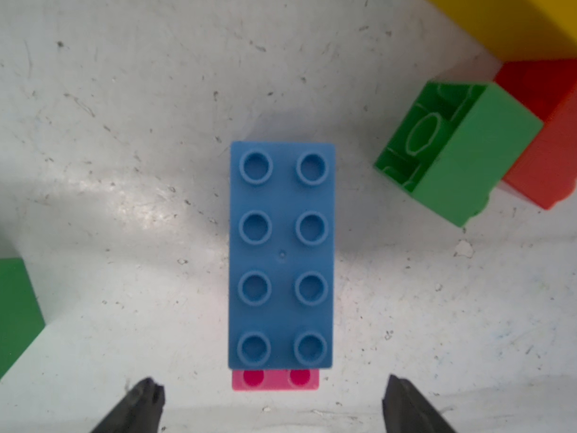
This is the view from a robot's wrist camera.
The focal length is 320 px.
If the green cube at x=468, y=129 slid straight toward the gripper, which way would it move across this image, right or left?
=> left
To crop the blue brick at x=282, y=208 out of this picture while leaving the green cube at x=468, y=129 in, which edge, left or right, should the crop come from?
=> left
